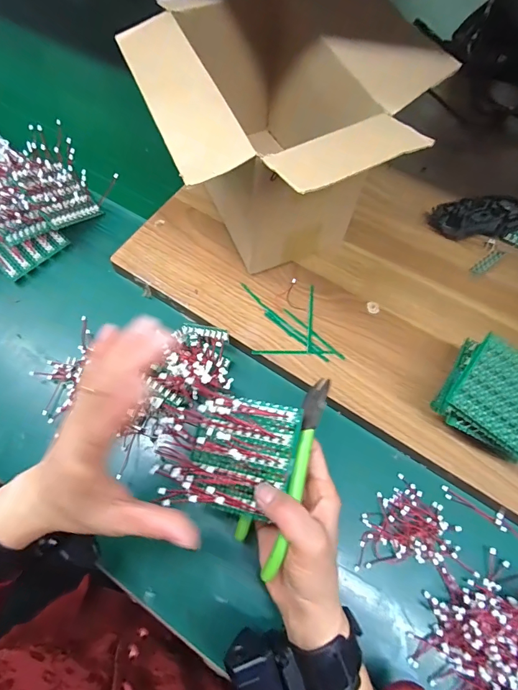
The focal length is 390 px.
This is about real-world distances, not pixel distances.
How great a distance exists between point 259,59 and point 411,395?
0.428 meters

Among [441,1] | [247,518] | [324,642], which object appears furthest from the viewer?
[441,1]

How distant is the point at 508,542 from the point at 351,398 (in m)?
0.190

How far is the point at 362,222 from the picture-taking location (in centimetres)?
49.4

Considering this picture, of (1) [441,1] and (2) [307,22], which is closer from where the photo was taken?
(2) [307,22]

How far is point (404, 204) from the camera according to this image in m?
0.503

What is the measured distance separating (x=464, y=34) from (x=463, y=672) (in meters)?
0.871

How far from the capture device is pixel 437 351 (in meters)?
0.422

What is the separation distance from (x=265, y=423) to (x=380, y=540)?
0.560ft

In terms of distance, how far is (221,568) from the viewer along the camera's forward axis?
1.205 feet

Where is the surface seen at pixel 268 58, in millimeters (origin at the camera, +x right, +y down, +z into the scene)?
(11, -342, 463)

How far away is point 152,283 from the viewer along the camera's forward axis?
1.502 feet

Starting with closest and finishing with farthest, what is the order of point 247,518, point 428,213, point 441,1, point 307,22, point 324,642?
point 324,642 → point 247,518 → point 307,22 → point 428,213 → point 441,1

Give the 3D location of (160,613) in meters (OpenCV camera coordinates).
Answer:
(-0.089, 0.241, 0.348)

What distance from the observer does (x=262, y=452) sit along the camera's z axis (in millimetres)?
311

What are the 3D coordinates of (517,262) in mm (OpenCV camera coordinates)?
(300, -96, 468)

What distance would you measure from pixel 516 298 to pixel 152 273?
420mm

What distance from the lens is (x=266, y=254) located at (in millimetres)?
441

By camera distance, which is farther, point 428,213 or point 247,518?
point 428,213

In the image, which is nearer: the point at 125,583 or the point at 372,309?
the point at 125,583

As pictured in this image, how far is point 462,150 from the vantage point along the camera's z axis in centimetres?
59.8

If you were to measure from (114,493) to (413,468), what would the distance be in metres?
0.294

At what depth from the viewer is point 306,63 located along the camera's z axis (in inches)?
16.49
